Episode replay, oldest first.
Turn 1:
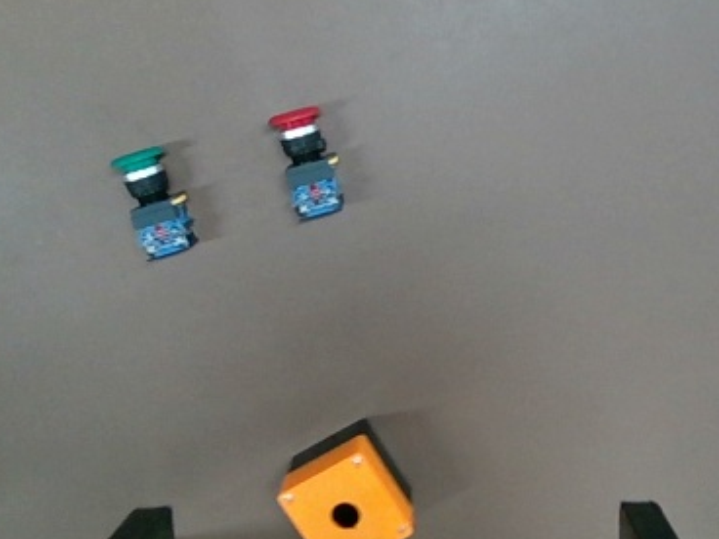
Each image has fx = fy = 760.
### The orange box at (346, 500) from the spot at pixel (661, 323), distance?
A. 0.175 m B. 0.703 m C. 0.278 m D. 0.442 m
C.

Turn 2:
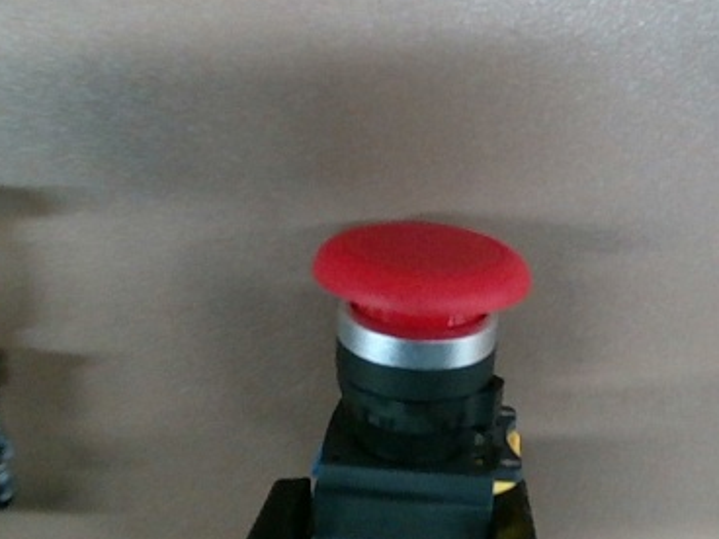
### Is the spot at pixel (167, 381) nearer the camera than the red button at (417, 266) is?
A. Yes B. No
B.

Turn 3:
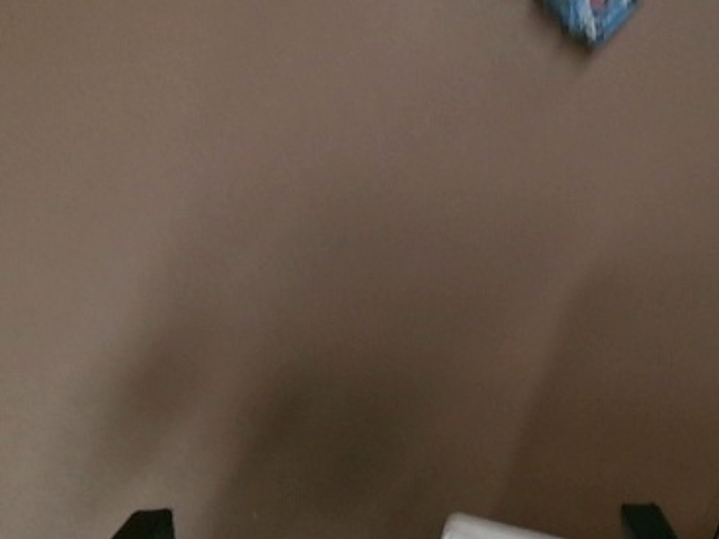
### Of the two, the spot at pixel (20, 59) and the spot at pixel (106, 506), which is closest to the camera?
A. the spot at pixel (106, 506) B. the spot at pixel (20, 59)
B.

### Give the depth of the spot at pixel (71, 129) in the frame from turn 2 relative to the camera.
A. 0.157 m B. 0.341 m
A.

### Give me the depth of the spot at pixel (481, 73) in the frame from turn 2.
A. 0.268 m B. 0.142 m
B.

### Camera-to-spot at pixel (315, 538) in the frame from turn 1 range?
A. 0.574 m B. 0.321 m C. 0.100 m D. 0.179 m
A.

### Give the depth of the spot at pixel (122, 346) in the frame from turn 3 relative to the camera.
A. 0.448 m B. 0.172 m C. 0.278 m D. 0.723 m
A.

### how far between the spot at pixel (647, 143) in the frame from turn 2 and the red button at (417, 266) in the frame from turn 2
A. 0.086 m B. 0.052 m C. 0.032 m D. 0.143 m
B.

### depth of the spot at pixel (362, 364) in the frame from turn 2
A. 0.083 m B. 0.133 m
B.

